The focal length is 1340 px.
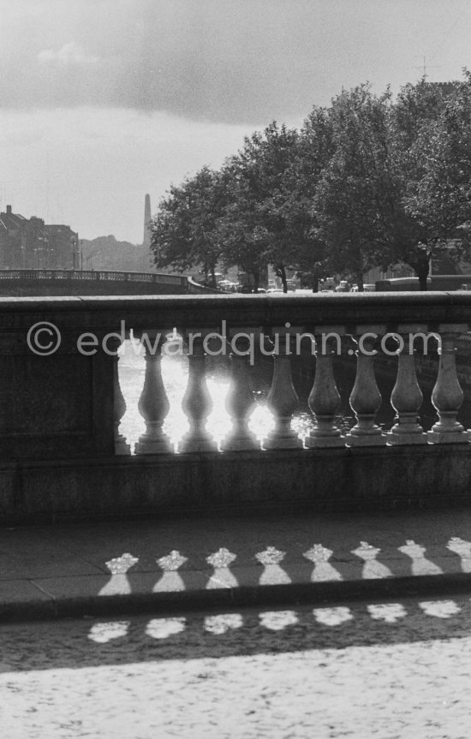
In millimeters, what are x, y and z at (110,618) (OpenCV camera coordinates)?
(-492, 984, 5305)

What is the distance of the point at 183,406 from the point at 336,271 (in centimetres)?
4689

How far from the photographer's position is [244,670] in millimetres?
4527

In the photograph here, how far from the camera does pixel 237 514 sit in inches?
276

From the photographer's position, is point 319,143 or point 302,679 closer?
point 302,679

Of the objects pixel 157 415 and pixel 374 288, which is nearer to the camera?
pixel 157 415

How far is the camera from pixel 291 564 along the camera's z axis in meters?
5.84

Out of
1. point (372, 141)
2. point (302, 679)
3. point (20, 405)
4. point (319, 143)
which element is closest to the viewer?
point (302, 679)

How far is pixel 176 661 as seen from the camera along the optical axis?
4656 millimetres

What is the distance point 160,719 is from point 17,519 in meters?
2.93

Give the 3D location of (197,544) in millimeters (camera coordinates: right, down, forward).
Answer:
(-178, 817, 6281)

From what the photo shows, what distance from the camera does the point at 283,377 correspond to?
729cm

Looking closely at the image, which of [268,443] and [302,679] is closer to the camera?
[302,679]

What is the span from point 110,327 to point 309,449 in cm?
125

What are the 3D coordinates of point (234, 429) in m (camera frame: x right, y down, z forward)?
(-0.01, 0.32, 7.17)

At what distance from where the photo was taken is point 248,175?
241 ft

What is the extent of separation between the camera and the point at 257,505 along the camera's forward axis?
709cm

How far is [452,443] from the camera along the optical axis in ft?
24.1

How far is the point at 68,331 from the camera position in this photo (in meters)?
6.97

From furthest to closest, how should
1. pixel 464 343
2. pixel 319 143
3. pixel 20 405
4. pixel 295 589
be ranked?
pixel 319 143 → pixel 464 343 → pixel 20 405 → pixel 295 589

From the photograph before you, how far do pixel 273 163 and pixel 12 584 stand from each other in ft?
223

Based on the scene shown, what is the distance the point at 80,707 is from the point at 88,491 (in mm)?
2818

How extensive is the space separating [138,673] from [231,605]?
1018 mm
